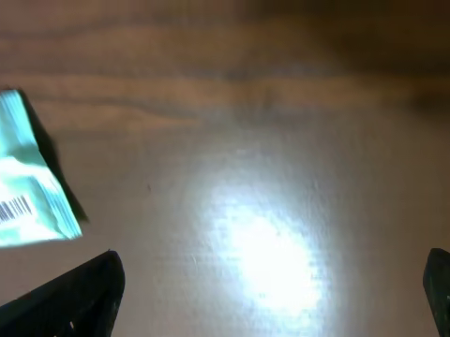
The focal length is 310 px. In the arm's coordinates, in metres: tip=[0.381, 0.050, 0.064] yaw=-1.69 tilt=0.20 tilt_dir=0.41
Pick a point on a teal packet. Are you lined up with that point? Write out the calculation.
Teal packet: at (22, 211)
Going straight down, the gripper lands at: (282, 196)
Error right in the picture ≈ -0.147 m
Error up in the picture ≈ -0.011 m
Picture right, in the arm's axes = (cos(yaw), sin(yaw)) = (cos(-1.69), sin(-1.69)) = (-0.119, -0.993)
Picture up, in the arm's axes = (-sin(yaw), cos(yaw)) = (0.993, -0.119)
Move = error right · picture right + error up · picture up = -0.147 · (-0.119, -0.993) + (-0.011) · (0.993, -0.119) = (0.007, 0.147) m
New position = tip + move = (0.381, 0.050) + (0.007, 0.147) = (0.388, 0.197) m
Length of the move = √(0.007² + 0.147²) = 0.147 m
Lined up (within 0.02 m)? 0.147 ≥ 0.02, so no
